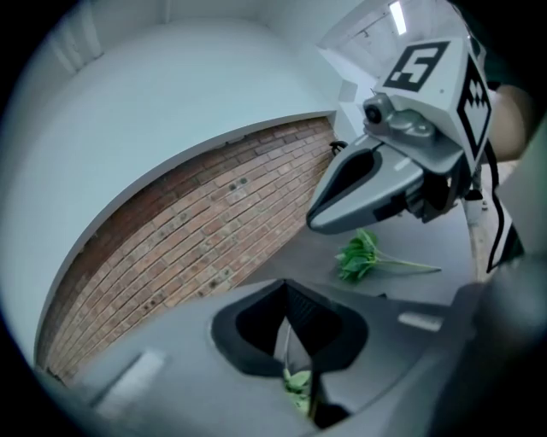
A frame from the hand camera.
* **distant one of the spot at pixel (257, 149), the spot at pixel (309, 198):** the spot at pixel (309, 198)
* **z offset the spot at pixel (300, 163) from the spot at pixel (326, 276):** 17.8 in
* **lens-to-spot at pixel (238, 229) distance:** 26.1 in
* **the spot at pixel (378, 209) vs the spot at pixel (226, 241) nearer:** the spot at pixel (378, 209)
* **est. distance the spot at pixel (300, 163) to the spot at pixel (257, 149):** 12.4 in
